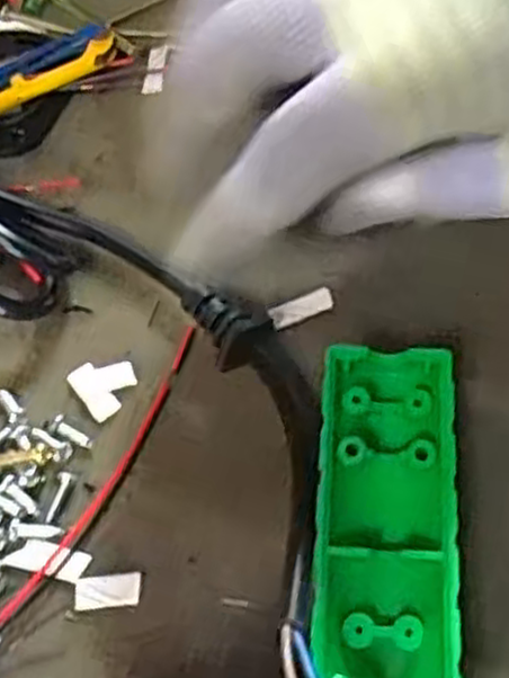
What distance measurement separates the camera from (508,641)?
0.220 m

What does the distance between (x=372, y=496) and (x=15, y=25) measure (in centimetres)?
22.6

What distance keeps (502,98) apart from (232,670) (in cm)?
15.8

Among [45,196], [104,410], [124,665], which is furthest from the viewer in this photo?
[45,196]

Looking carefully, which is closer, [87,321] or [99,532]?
[99,532]

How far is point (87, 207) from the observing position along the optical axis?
28.7 centimetres

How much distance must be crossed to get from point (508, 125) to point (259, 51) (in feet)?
0.203

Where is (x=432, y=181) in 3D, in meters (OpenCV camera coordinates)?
(0.046, -0.041, 0.204)

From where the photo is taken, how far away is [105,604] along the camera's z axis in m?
0.233

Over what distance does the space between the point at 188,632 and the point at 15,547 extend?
0.053m

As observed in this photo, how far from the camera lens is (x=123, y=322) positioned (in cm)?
26.6

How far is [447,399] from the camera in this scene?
0.210 metres

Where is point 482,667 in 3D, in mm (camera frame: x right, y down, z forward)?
(58, 82, 217)

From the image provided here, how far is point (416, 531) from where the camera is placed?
0.211 metres

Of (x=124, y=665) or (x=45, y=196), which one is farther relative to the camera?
(x=45, y=196)

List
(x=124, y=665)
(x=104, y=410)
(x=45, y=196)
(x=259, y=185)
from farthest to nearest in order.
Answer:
(x=45, y=196) → (x=104, y=410) → (x=124, y=665) → (x=259, y=185)

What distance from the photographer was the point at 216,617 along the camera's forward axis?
22.9 centimetres

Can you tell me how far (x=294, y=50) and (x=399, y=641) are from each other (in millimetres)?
140

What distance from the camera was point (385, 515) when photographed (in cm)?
21.4

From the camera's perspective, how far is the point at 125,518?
0.797 feet

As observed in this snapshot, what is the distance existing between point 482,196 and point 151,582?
136 millimetres

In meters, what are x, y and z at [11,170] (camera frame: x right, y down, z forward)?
(-0.087, -0.061, 0.294)
